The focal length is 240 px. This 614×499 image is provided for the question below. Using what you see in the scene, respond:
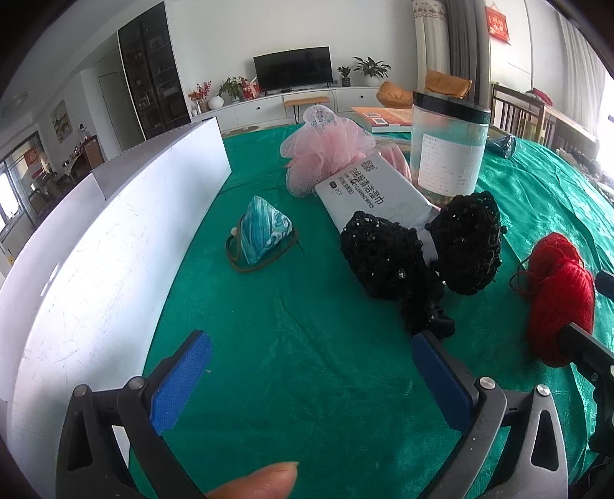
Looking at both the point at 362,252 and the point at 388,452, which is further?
the point at 362,252

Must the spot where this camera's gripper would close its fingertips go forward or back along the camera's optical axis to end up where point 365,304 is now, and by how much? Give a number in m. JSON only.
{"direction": "forward", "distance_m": 0.030}

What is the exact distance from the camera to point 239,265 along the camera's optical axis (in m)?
0.202

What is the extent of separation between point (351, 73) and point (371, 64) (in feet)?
0.880

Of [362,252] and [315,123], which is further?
[315,123]

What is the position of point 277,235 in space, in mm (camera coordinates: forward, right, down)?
(201, -29, -25)

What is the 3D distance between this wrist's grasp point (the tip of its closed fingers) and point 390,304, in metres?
0.063

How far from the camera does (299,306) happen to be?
0.167 m

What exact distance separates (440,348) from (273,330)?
0.352 feet

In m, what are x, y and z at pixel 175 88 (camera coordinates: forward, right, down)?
(2.010, -1.700, -2.216)

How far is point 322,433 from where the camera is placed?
0.107 metres

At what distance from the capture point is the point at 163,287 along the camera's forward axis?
18.4 centimetres

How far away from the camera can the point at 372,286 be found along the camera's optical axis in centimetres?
15.3

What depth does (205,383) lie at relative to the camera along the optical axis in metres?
0.132

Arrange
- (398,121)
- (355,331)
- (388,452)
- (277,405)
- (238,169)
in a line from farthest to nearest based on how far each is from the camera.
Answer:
1. (398,121)
2. (238,169)
3. (355,331)
4. (277,405)
5. (388,452)

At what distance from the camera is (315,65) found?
2001 mm

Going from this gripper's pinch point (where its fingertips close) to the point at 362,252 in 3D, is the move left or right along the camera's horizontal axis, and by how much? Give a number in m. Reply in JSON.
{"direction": "right", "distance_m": 0.033}

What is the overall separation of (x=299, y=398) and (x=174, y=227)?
0.623 ft

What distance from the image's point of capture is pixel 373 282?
15.1 centimetres

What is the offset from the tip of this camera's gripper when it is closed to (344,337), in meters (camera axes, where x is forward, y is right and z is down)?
(0.016, 0.021, 0.012)

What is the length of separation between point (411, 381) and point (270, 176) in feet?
0.980

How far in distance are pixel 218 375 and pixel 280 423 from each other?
0.052 metres

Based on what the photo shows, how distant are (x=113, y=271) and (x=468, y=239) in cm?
23.4

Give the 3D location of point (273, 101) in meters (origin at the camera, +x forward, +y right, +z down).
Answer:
(2.207, -0.425, -1.839)

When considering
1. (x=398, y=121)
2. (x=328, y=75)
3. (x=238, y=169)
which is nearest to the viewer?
(x=238, y=169)

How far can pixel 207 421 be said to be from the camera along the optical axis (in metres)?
0.114

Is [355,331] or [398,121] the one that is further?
[398,121]
